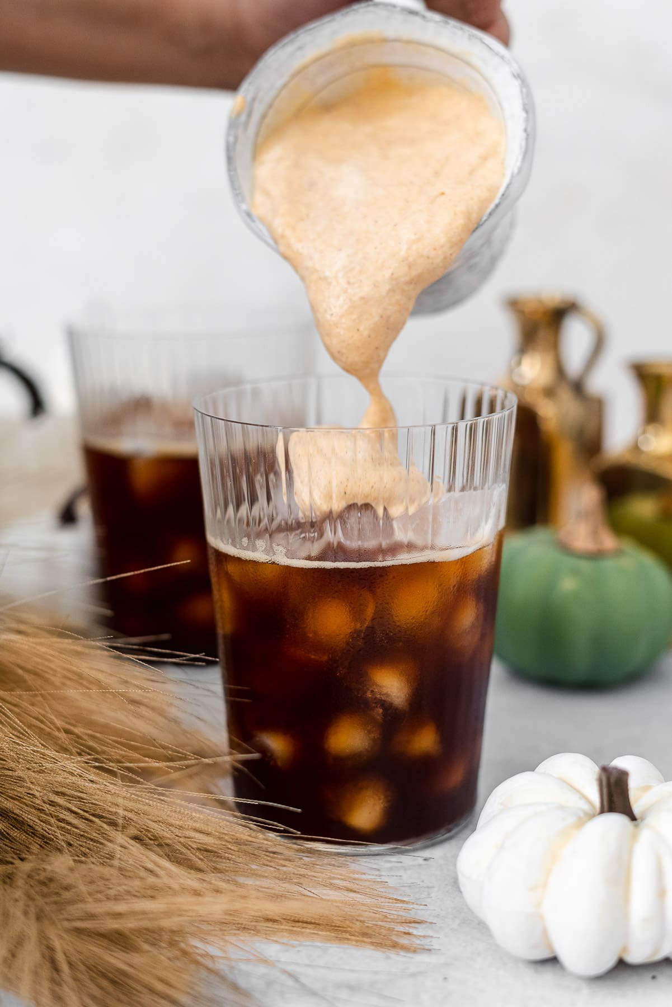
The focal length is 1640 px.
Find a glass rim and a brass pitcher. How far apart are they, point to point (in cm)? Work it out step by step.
Glass rim: pixel (394, 376), depth ≈ 48.6 cm
Brass pitcher: pixel (550, 413), depth ≈ 66.0 cm
Gap across the image ≈ 6.9 cm
Depth gap = 66.0 - 48.6 = 17.4 cm
Total distance = √(gap across the image² + depth gap²) = √(6.9² + 17.4²) = 18.7 cm
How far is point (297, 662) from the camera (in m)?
0.43
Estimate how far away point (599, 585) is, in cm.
54.2
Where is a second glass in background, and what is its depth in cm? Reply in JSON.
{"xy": [159, 458], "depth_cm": 53.7}
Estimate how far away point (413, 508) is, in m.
0.42
